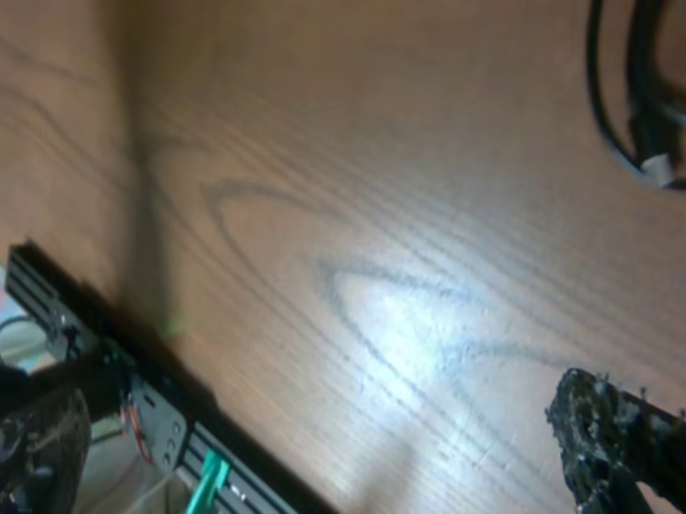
Do you think the surface at (598,257) or the surface at (475,374) is closer to the camera? -> Looks like the surface at (598,257).
What's the distance from my viewpoint to the surface at (236,44) in centimetres? -> 31.9 cm.
How far away from the viewer does the surface at (47,230) sit in centimetres? -> 47.1 cm.
Does the surface at (37,136) lie beyond 78 cm of the camera? True or false? -> false
Straight-line distance, the surface at (37,136) to the surface at (475,374) in centimetres? -> Roughly 47.1 cm in a straight line.
